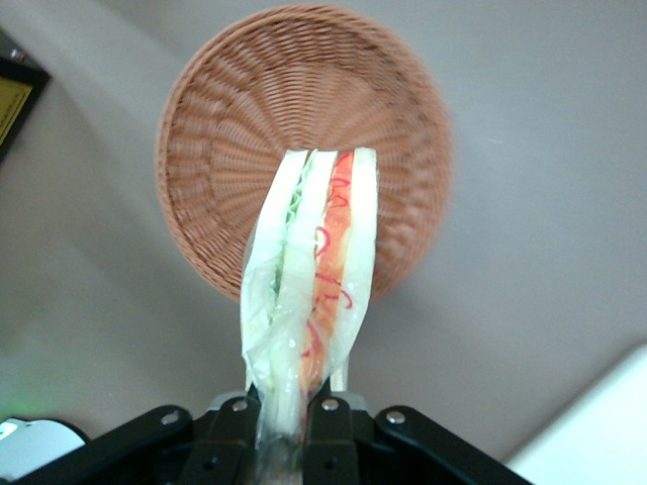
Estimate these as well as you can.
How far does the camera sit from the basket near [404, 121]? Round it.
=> 0.38 m
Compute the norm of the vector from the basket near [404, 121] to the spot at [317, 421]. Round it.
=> 0.33 m
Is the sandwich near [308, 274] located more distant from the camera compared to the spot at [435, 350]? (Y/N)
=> N
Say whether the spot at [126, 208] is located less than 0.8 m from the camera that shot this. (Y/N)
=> Y
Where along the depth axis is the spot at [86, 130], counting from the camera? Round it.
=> 0.46 m
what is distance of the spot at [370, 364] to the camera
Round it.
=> 0.44 m
